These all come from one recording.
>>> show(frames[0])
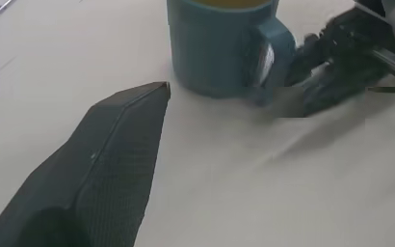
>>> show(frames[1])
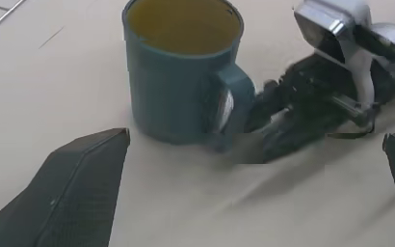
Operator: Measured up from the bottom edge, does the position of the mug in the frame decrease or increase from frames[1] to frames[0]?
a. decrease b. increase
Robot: b.
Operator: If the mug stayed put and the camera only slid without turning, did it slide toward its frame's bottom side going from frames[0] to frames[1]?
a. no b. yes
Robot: a.
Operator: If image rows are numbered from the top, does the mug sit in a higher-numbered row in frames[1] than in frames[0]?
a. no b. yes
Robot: b.
